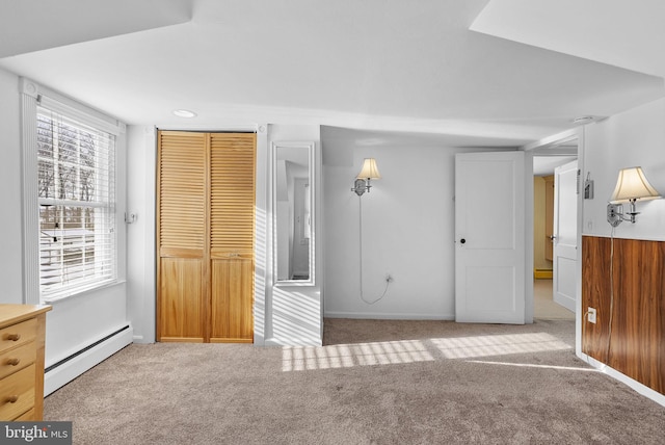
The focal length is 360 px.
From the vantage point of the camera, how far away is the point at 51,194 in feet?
9.20

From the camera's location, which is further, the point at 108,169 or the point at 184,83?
the point at 108,169

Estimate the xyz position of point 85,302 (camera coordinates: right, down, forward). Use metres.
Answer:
(-2.16, 0.70, 3.18)

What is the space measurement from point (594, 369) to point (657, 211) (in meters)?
1.49

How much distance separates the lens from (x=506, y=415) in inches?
95.9

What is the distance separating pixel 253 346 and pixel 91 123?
8.36 feet

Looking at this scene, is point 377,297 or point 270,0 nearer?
point 270,0

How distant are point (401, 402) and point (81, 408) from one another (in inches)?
87.2

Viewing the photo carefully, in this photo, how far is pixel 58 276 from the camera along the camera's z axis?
2.89 metres

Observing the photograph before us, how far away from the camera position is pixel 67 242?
3.00 meters

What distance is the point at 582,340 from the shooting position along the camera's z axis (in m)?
3.45

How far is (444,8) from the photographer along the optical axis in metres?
1.58

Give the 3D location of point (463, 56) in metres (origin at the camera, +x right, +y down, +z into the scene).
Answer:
(0.75, -0.94, 2.07)

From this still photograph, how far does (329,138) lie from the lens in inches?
166

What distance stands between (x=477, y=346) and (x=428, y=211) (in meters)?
1.78

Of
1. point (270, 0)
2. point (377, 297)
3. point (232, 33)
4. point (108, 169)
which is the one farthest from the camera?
point (377, 297)

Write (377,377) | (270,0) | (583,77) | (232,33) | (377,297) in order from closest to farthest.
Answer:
(270,0)
(232,33)
(583,77)
(377,377)
(377,297)

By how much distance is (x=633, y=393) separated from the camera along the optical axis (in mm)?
2783

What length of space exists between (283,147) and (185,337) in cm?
222

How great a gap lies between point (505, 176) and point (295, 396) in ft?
11.8

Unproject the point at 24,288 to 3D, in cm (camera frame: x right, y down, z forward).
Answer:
(-211, 45, 249)

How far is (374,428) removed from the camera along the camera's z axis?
227 centimetres
